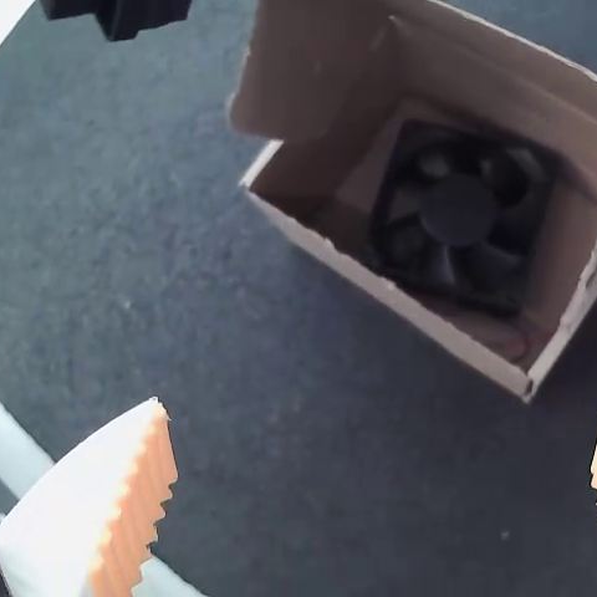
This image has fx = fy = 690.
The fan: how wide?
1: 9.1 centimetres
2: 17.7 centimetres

1

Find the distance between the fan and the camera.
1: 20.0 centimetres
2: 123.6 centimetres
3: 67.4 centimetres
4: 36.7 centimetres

4

